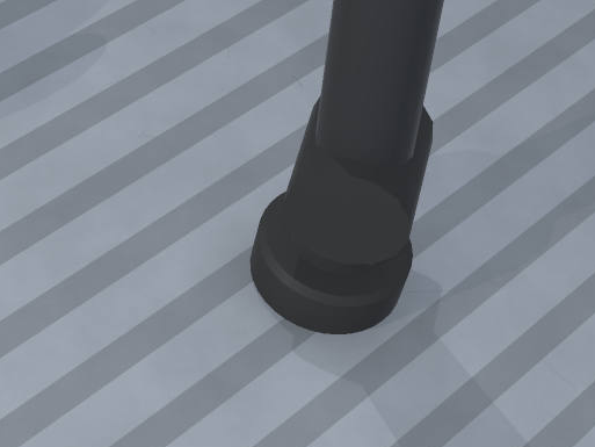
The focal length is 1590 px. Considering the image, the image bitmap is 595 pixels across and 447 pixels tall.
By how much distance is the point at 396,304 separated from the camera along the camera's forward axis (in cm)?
93.5

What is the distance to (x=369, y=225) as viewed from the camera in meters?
0.849

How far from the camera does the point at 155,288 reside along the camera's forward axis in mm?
915

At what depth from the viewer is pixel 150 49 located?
3.409ft

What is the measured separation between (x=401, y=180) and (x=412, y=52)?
0.281ft

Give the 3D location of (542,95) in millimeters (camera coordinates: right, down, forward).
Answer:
(166, -87, 1083)

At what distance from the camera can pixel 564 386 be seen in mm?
927

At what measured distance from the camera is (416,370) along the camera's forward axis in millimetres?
913

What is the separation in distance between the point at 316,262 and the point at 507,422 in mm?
141

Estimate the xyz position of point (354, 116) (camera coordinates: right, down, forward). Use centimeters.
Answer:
(2.9, -5.4, 80.9)

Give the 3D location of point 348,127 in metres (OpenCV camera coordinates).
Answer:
(0.026, -0.049, 0.816)

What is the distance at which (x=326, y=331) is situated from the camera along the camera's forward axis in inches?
35.87

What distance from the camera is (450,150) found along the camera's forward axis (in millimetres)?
1033

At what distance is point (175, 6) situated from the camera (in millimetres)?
1070
